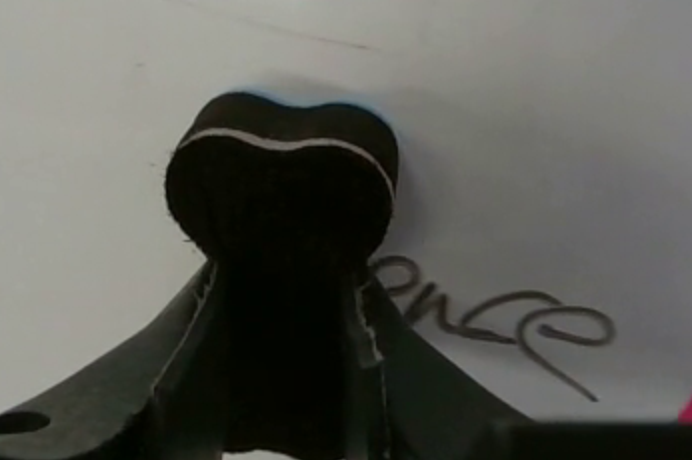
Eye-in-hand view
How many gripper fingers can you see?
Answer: Two fingers.
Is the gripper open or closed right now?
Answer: The gripper is closed on something.
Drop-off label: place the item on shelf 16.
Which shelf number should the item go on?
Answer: It should go on shelf 16.
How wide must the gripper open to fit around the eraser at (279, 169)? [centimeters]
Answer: 3.9 cm.
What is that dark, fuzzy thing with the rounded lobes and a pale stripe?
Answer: A whiteboard eraser.
